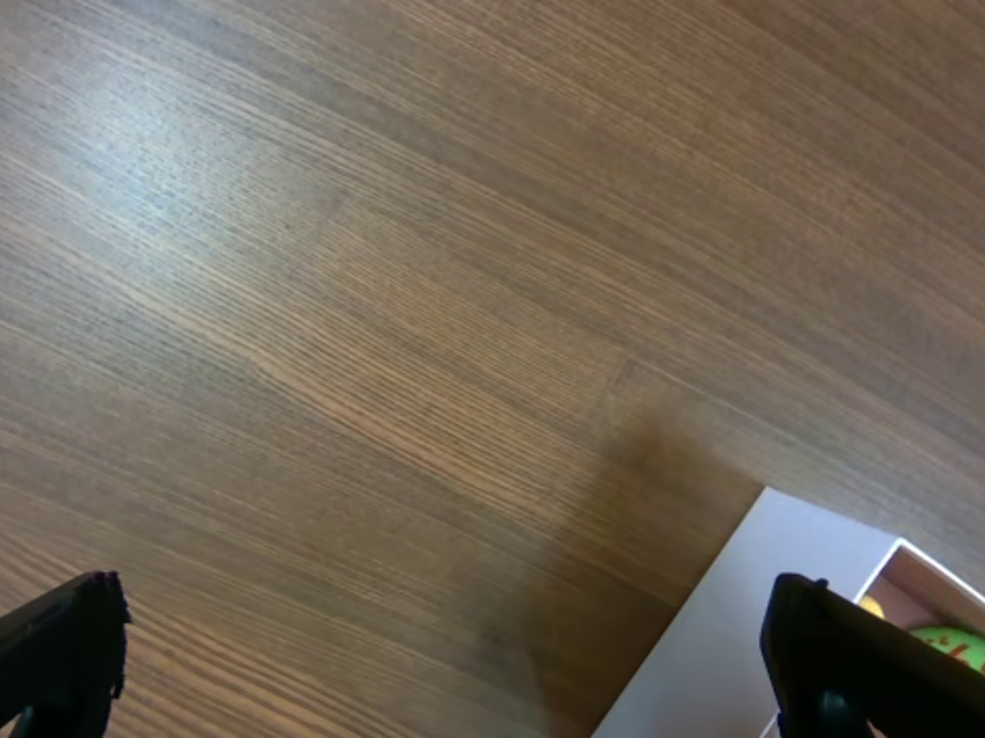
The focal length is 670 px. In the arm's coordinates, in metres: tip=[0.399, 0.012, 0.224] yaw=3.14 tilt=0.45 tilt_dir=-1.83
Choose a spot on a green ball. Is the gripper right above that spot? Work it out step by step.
Green ball: at (977, 646)
Spot straight below the gripper: (389, 426)
Error right in the image: about 0.291 m
Error up in the image: about -0.108 m
Image right, in the arm's axes = (cos(yaw), sin(yaw)) = (cos(3.14), sin(3.14)) = (-1.000, 0.002)
Image up, in the arm's axes = (-sin(yaw), cos(yaw)) = (-0.002, -1.000)
Move = error right * image right + error up * image up = 0.291 * (-1.000, 0.002) + (-0.108) * (-0.002, -1.000) = (-0.291, 0.109) m
Goal = tip + move = (0.399, 0.012) + (-0.291, 0.109) = (0.108, 0.121) m
Length of the move = sqrt((-0.291)^2 + 0.109^2) = 0.311 m
Lined up (within 0.02 m)? 0.311 >= 0.02, so no
